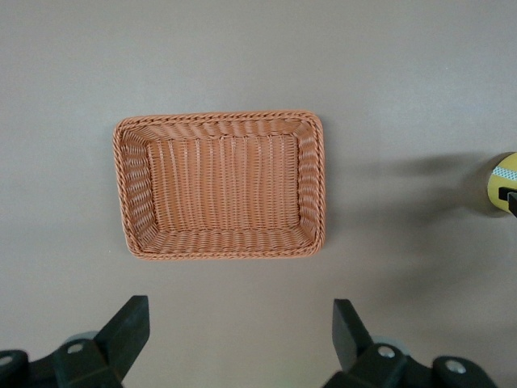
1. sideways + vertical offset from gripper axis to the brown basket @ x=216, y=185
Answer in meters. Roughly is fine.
0.07 meters left and 0.05 meters up
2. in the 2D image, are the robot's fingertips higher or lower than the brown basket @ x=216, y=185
lower
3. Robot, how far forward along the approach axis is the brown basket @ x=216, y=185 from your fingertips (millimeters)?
423 millimeters
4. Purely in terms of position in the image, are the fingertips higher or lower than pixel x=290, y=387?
higher
